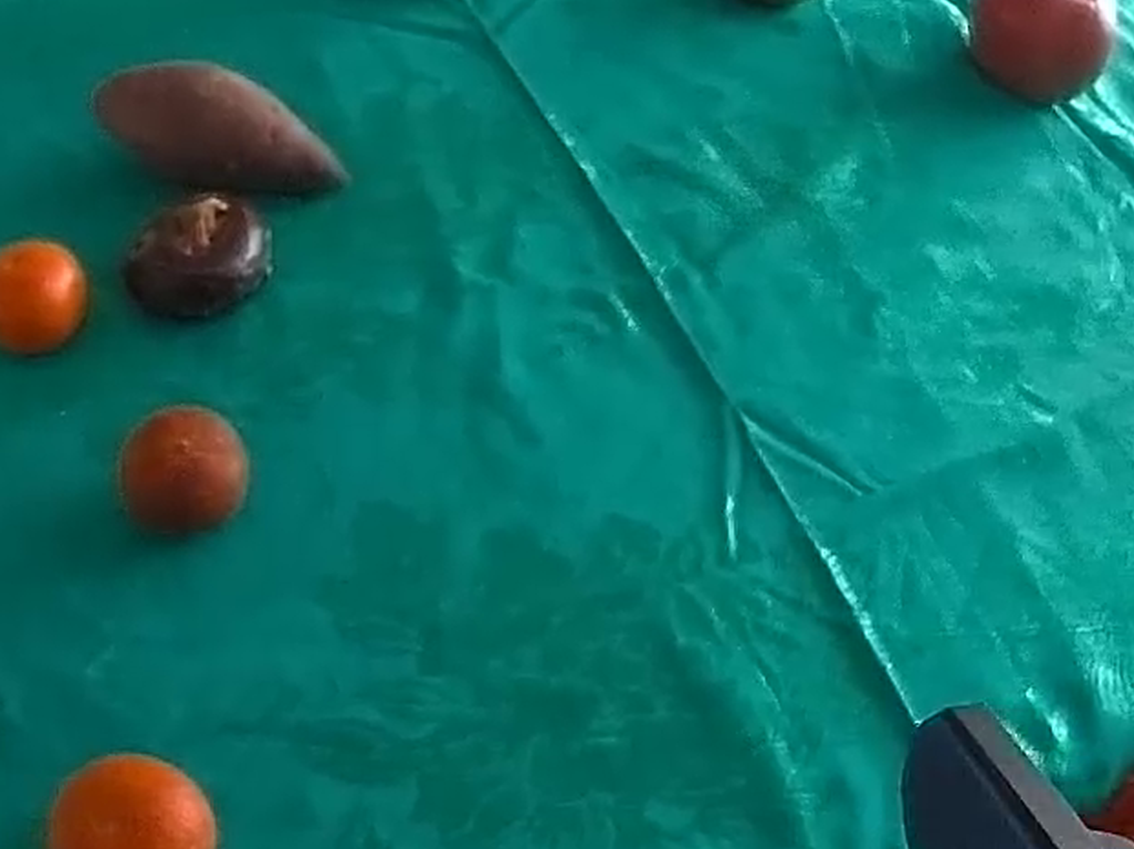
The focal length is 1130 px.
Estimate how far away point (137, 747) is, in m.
0.245
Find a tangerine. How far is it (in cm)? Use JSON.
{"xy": [134, 838], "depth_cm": 20.8}
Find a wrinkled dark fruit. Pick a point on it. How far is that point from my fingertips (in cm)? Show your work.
Where the fingertips would meet: pixel (428, 681), depth ≈ 13.1 cm
Wrinkled dark fruit: pixel (194, 262), depth ≈ 32.1 cm
Ahead = object depth - fingertip depth = 32.1 - 13.1 = 19.0 cm
Right of the fingertips ≈ -6.8 cm
Down from the fingertips ≈ -7.1 cm
Distance = √(ahead² + right² + down²) = √(19.0² + (-6.8)² + (-7.1)²) = 21.4 cm
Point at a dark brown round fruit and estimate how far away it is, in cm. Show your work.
Location: (185, 468)
Opposite edges: (117, 471), (249, 471)
Span in the image = 249 - 117 = 132 px
True span ≈ 3.3 cm
Depth = focal length · true span / span in the image = 1130 · 3.3 / 132 = 28.2 cm
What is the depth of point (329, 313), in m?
0.335
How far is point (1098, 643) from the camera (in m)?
0.267
